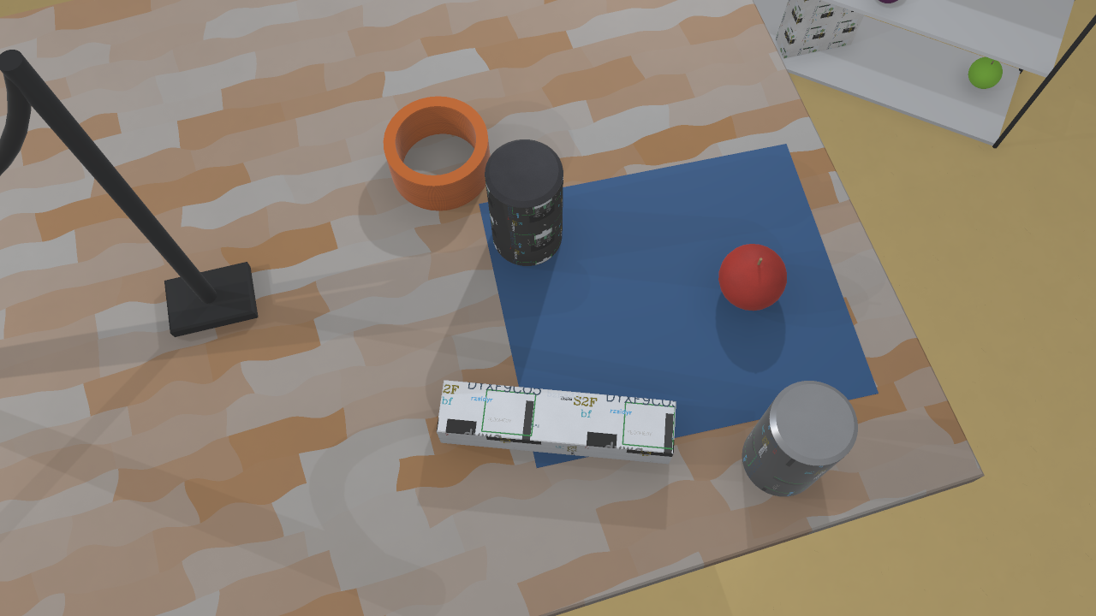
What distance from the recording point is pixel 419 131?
0.938 metres

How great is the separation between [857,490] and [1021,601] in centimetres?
109.5

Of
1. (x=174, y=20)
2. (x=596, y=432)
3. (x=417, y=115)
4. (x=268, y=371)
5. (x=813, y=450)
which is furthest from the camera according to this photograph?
(x=174, y=20)

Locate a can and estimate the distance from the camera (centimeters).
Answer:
(799, 438), 70.8 centimeters

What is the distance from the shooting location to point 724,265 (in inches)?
33.55

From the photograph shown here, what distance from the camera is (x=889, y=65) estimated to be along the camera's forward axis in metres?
2.106

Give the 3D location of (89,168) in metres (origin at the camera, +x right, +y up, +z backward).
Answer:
(-0.312, 0.095, -0.651)

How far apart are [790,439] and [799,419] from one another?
0.056 ft

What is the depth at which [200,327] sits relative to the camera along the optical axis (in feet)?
2.839

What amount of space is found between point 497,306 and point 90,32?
53.7 centimetres

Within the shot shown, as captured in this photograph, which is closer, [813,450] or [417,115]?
[813,450]

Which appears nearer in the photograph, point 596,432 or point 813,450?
point 813,450

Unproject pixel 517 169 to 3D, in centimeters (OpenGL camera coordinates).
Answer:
(-2.5, 11.5, -79.7)

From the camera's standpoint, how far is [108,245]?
909 millimetres

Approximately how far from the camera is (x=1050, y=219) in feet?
6.458

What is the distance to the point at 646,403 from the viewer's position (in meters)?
0.806

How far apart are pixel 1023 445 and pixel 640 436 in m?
1.291

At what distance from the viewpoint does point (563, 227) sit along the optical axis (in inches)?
35.96
